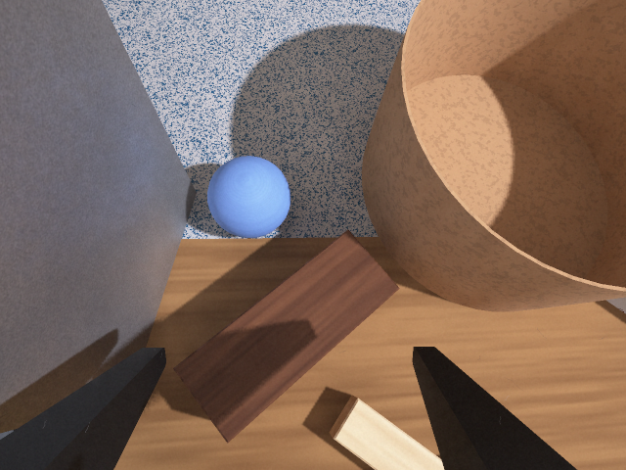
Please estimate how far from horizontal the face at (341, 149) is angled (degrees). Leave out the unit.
0
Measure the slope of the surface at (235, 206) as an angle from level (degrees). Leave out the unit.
37
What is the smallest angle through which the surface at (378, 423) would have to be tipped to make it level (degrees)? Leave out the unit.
1
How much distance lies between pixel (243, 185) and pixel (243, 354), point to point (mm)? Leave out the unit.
76
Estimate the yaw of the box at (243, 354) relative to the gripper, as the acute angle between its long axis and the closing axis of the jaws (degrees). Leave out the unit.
40
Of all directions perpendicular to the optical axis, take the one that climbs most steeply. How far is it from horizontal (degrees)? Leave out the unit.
18
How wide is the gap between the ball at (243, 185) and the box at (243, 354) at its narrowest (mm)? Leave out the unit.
26
